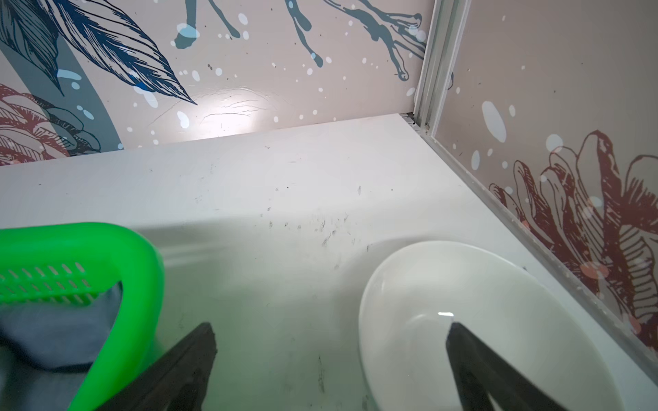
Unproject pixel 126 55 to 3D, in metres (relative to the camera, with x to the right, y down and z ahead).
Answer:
(-0.315, -0.214, 0.358)

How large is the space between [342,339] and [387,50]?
0.447m

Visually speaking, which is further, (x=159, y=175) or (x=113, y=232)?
(x=159, y=175)

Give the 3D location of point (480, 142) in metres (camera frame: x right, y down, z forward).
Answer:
(0.245, -0.091, 0.372)

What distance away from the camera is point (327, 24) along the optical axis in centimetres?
38.3

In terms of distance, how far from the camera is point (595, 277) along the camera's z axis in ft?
0.805

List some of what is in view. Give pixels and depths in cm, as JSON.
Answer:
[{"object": "white bowl", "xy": [427, 284], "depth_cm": 18.3}]

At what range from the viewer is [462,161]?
416mm

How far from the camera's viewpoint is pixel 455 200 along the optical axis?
0.289 metres

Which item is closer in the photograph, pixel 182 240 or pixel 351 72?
pixel 182 240

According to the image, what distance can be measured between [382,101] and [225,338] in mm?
461

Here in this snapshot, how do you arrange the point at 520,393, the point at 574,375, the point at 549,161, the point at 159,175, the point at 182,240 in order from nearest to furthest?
the point at 520,393, the point at 574,375, the point at 182,240, the point at 549,161, the point at 159,175

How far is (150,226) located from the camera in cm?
25.6

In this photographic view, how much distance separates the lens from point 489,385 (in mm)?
71

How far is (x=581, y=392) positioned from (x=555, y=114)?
0.264m

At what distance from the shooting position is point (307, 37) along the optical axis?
388mm

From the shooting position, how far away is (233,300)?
0.645 ft

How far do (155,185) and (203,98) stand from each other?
18.3 centimetres
